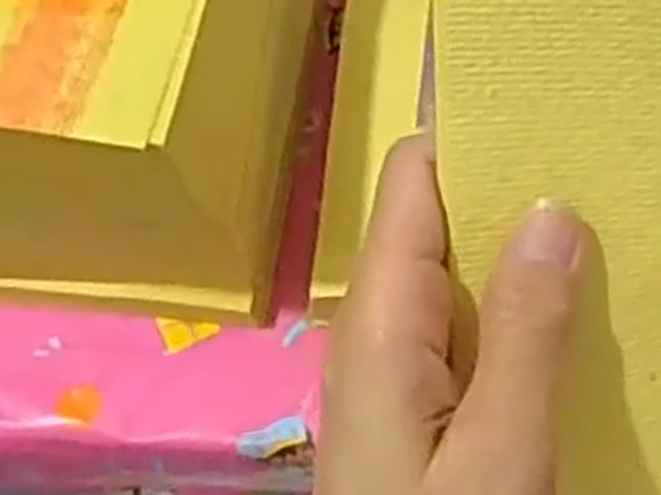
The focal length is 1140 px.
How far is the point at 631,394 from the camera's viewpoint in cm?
27.8

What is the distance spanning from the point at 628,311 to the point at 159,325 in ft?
0.763

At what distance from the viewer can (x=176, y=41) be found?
352mm

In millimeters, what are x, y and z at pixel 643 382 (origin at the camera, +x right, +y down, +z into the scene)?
(77, 34, 277)

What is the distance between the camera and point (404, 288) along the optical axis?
25.1 cm

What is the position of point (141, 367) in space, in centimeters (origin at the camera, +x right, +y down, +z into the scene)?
(-7.1, 4.5, 45.6)

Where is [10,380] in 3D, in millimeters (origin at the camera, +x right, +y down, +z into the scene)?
(-119, 50, 460)

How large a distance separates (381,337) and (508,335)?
0.028 m

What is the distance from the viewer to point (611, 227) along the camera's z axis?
0.263m

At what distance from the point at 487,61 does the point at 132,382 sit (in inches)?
9.74

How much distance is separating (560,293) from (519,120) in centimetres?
4.0

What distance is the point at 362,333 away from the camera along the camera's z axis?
0.250 metres

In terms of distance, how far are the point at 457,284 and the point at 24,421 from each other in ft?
0.776

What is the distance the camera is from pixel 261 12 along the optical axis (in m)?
0.426

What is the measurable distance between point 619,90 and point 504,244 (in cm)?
4.4

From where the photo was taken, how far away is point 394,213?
258mm

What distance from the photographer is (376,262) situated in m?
0.254

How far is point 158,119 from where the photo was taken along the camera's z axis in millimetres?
339
